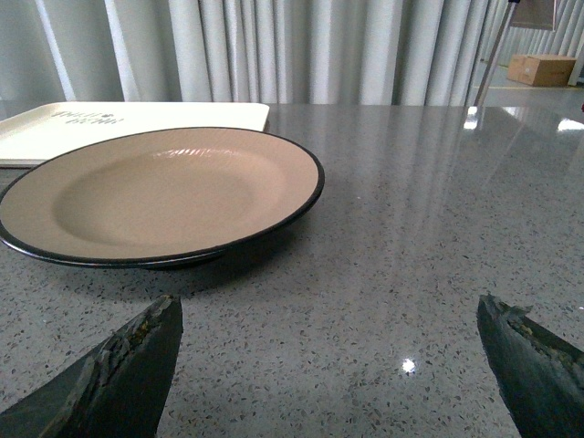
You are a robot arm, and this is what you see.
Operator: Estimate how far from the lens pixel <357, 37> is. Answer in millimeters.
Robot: 652
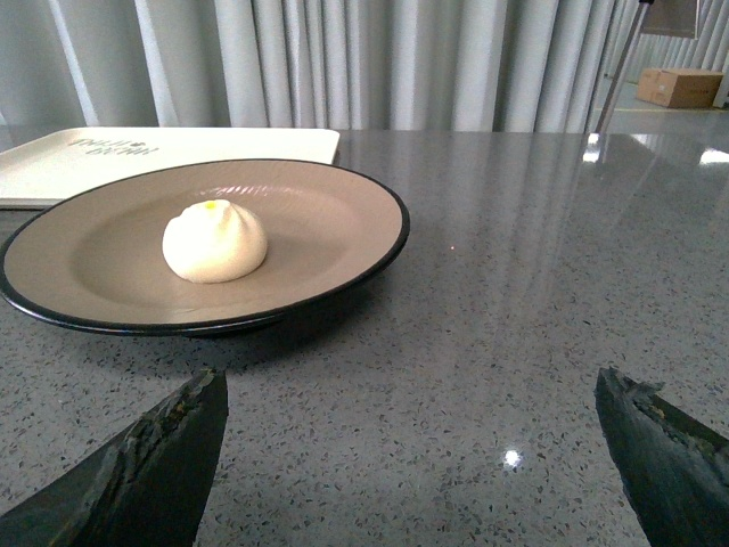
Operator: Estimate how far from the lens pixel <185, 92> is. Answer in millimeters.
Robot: 661
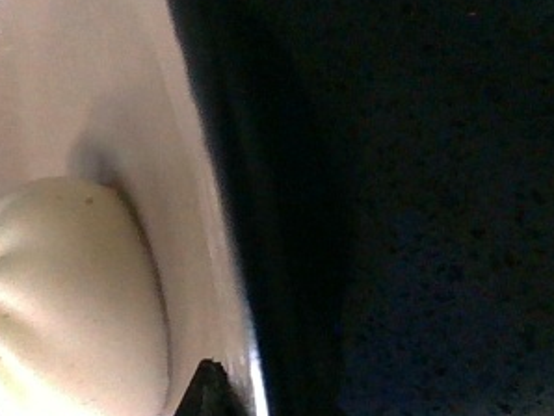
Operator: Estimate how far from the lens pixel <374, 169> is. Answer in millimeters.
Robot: 139
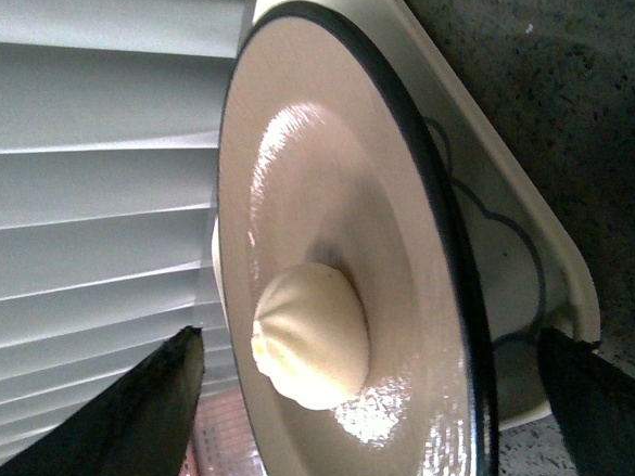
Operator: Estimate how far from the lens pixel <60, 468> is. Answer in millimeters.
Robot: 58
